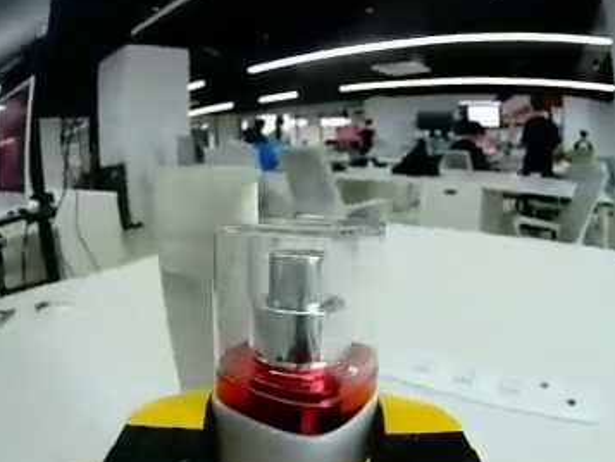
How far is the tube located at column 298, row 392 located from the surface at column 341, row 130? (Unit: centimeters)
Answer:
Approx. 515 cm
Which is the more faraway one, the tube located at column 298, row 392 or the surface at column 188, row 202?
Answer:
The surface at column 188, row 202
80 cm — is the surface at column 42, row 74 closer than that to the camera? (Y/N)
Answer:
Y
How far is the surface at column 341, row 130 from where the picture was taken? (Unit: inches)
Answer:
Approx. 197 in
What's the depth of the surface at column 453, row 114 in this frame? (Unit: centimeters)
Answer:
Approx. 466 cm
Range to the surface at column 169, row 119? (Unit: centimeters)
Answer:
Approx. 439 cm
